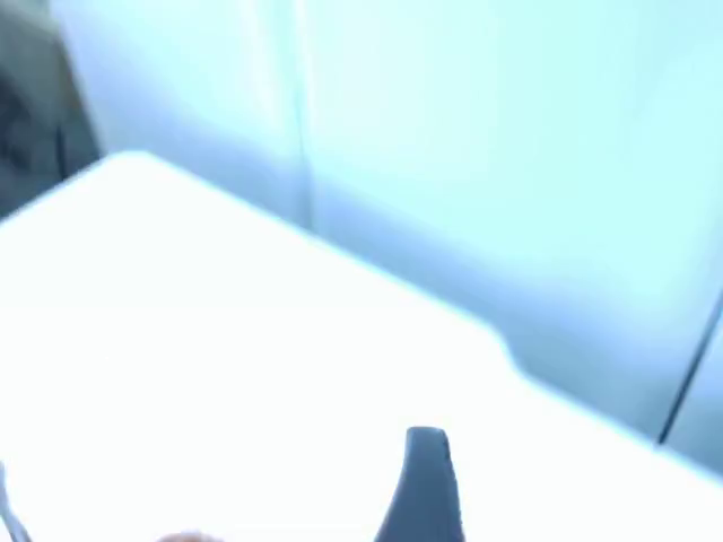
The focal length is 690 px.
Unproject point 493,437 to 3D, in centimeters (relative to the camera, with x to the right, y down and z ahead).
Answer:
(9.8, 10.9, 51.1)

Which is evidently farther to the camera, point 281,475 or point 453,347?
point 453,347

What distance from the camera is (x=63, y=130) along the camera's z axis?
2.020 m

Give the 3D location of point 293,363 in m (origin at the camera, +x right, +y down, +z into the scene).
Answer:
(-0.055, 0.059, 0.565)

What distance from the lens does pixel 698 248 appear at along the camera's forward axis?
1.416 feet

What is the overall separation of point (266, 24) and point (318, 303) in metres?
0.240

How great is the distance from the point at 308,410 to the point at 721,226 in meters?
0.309

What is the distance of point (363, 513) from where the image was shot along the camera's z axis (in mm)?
471

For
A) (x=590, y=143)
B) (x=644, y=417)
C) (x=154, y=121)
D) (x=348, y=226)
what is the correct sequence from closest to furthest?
1. (x=590, y=143)
2. (x=644, y=417)
3. (x=348, y=226)
4. (x=154, y=121)

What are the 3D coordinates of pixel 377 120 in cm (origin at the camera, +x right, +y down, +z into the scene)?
(1.4, -13.8, 55.7)

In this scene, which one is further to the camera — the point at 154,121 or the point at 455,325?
the point at 154,121

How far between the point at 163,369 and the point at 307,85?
10.55 inches

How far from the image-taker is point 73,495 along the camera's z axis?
488 millimetres

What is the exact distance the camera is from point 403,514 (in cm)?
8.8

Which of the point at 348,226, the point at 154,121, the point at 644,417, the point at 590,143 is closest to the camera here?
the point at 590,143

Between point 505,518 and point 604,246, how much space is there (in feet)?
0.650

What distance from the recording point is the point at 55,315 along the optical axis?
60.9 cm

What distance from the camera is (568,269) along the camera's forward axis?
1.680 ft

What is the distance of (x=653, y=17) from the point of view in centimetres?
36.8

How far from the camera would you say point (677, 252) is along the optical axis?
1.454 ft

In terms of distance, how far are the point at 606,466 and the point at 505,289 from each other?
0.157m

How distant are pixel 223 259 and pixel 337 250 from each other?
0.358 ft
